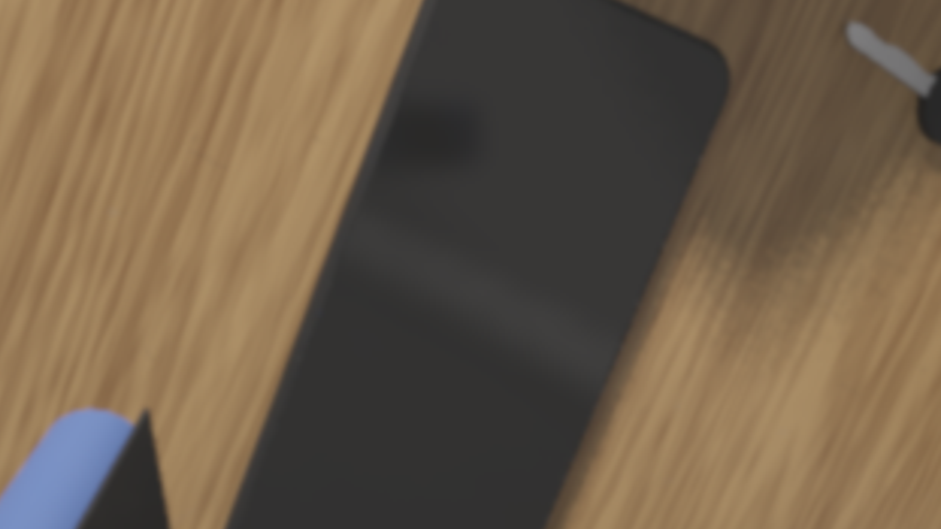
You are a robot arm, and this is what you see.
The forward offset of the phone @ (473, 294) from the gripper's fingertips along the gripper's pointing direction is 0.113 meters.
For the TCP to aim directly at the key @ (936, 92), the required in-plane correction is 0.104 meters to the right and 0.006 meters up.
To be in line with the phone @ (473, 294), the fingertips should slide 0.014 meters to the left.
